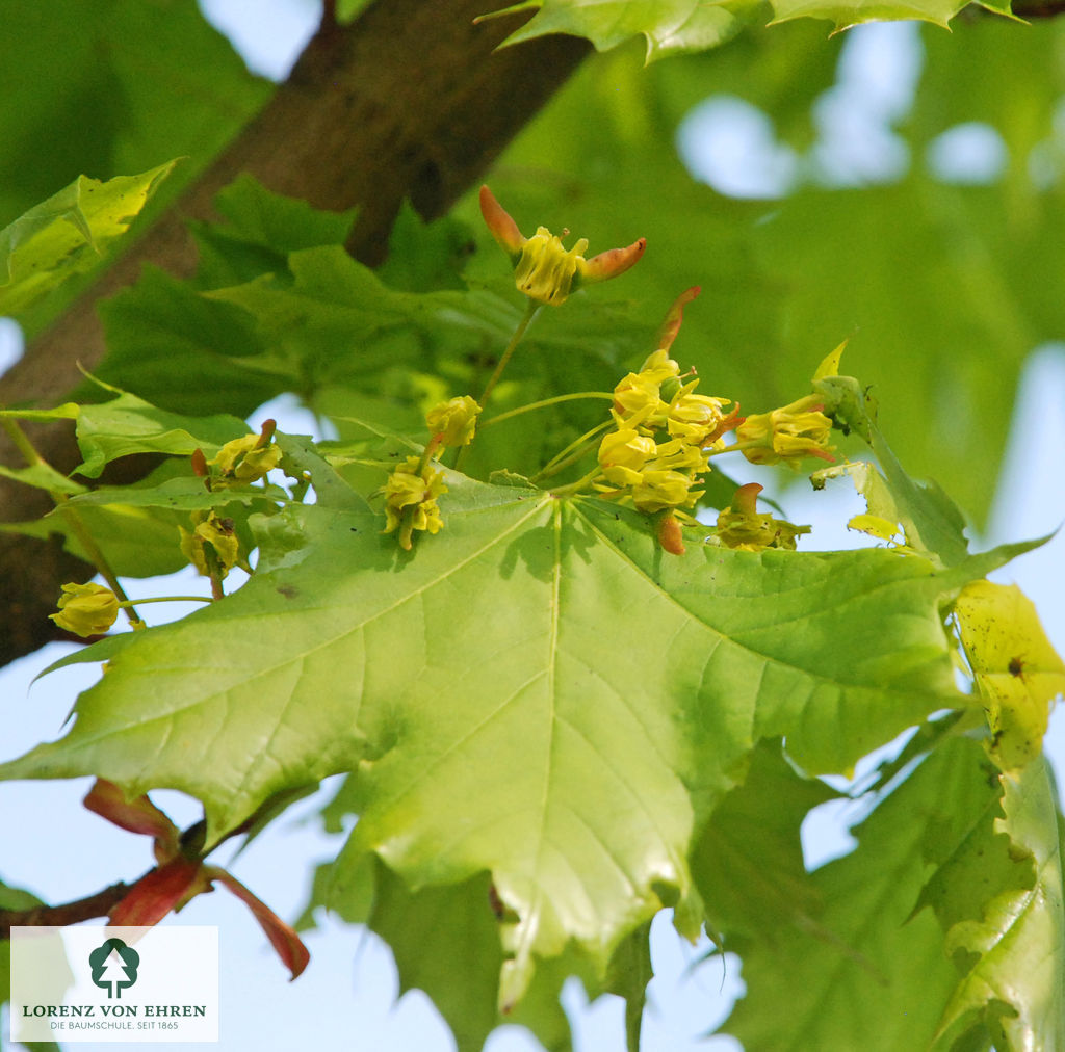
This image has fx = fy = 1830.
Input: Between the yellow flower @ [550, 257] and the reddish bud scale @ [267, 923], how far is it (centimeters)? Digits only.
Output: 9.3
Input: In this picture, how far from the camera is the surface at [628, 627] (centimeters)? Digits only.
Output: 21.7
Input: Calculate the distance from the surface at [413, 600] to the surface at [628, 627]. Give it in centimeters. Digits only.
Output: 2.6
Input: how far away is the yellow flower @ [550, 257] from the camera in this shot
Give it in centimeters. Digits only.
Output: 23.2
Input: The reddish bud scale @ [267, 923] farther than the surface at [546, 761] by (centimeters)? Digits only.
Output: 3.4
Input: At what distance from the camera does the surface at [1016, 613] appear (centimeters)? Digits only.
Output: 21.6
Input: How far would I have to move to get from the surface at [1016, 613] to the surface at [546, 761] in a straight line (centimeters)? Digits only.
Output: 6.0
